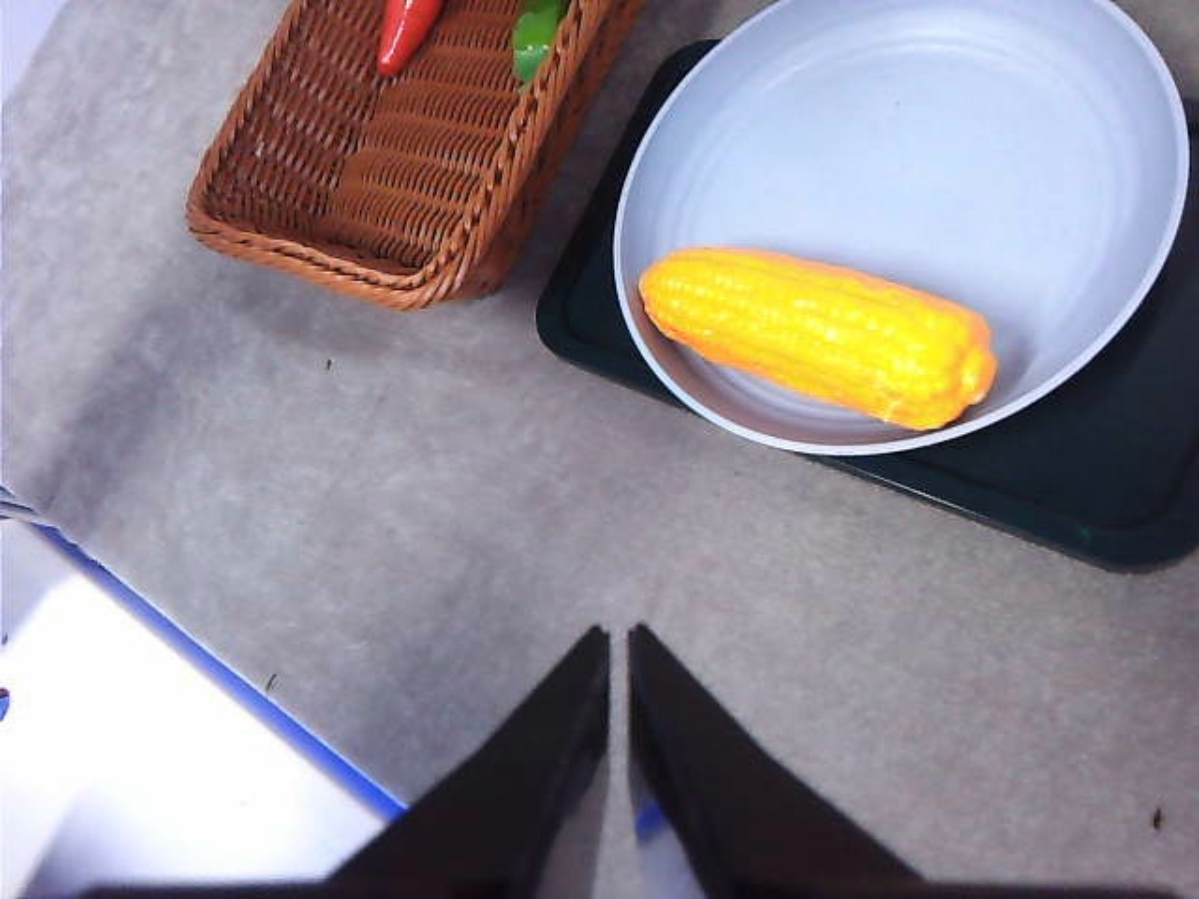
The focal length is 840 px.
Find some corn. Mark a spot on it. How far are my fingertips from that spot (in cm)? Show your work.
Where the fingertips would meet: pixel (621, 649), depth ≈ 12.3 cm
Corn: pixel (817, 334), depth ≈ 28.0 cm
Ahead = object depth - fingertip depth = 28.0 - 12.3 = 15.7 cm
Right of the fingertips ≈ 6.6 cm
Down from the fingertips ≈ -6.7 cm
Distance = √(ahead² + right² + down²) = √(15.7² + 6.6² + (-6.7)²) = 18.3 cm
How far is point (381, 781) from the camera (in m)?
0.344
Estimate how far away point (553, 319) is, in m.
0.368
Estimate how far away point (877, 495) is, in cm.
29.8
